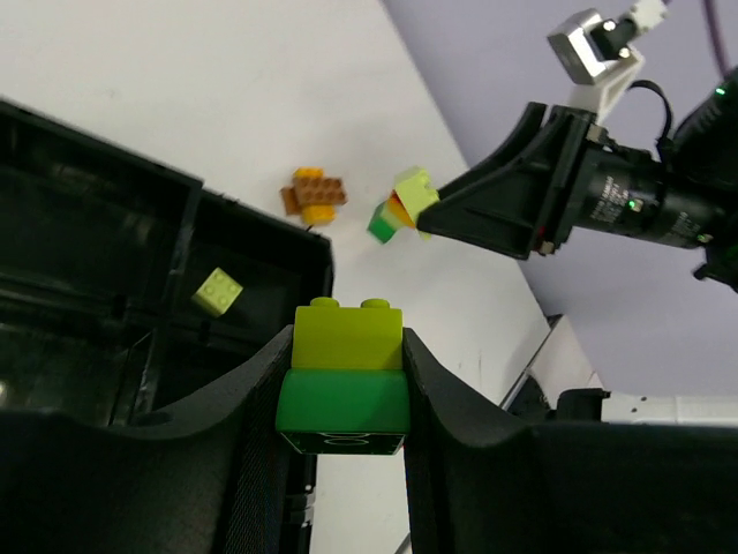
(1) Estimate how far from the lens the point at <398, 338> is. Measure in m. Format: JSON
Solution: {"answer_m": 0.13}
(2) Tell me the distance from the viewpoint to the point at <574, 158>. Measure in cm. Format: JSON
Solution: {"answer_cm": 29}
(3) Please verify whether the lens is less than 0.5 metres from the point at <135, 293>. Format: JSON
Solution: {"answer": true}
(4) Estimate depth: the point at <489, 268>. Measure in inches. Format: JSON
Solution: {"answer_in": 30}
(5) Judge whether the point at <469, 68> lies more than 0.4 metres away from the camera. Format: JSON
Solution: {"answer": true}
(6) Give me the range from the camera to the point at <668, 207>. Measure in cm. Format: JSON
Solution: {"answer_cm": 30}
